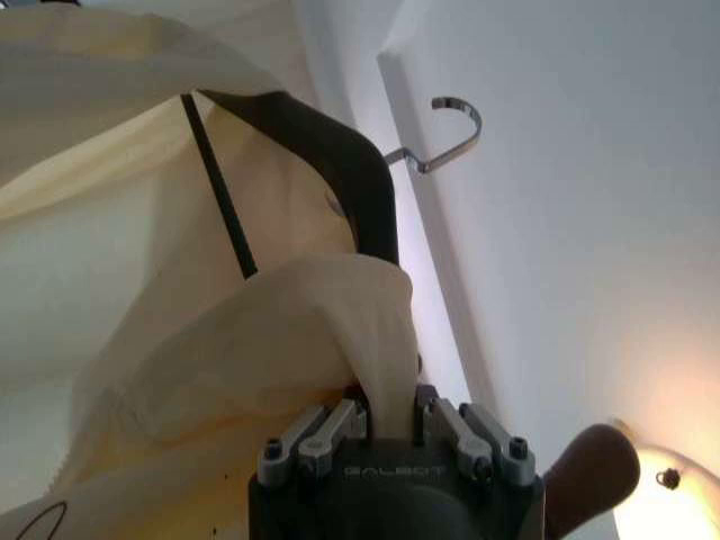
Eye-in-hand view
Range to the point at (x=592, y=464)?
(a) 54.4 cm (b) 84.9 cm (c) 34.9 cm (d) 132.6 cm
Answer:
(a) 54.4 cm
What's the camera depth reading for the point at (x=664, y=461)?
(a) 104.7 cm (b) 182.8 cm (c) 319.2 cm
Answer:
(a) 104.7 cm
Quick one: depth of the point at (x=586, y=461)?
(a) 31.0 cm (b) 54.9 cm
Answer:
(b) 54.9 cm
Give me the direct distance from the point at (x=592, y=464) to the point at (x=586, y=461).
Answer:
0.7 cm.
